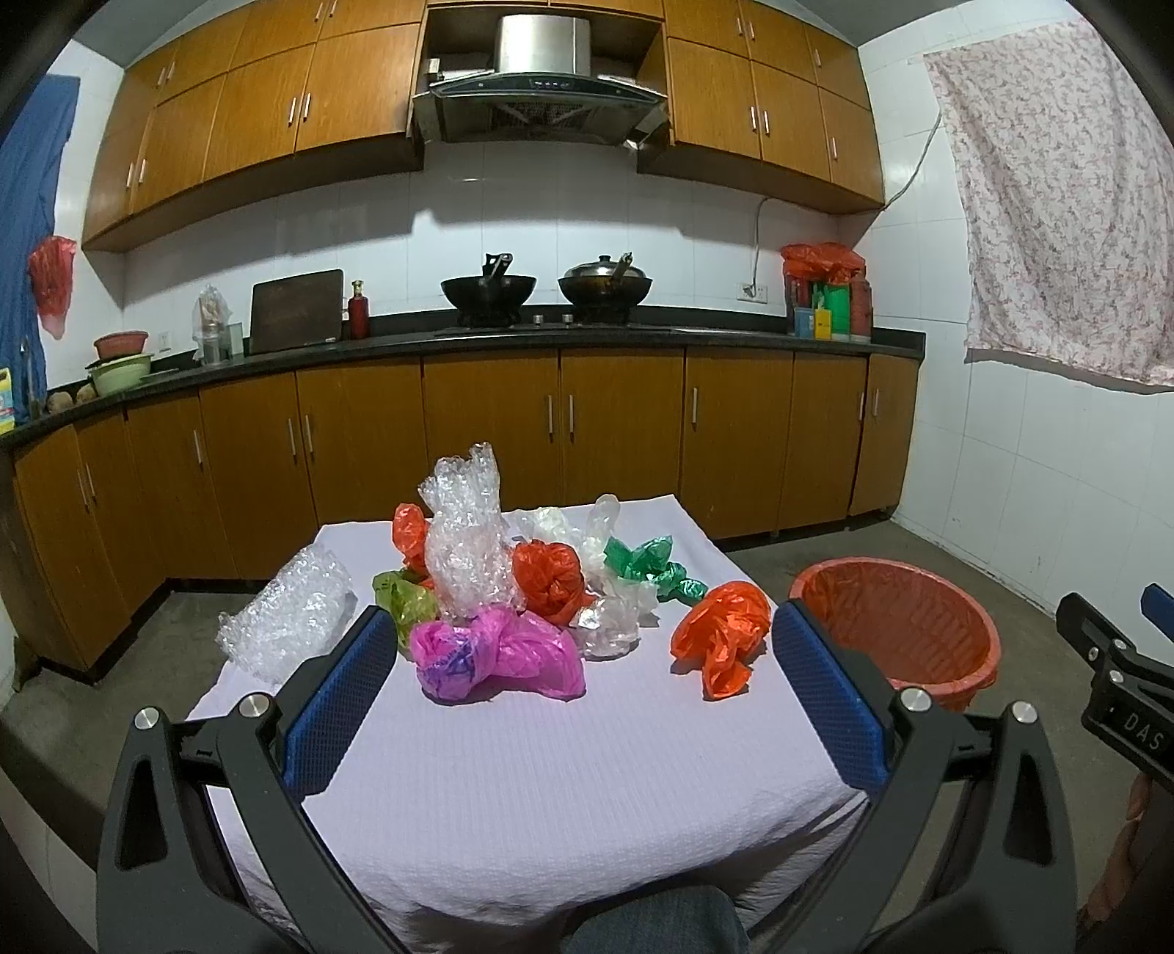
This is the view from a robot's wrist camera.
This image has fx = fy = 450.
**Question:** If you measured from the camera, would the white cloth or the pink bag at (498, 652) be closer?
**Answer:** The white cloth.

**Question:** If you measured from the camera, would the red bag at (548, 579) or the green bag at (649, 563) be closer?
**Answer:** The red bag.

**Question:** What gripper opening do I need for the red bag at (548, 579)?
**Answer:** 5.6 cm.

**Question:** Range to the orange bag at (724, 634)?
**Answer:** 33.3 cm.

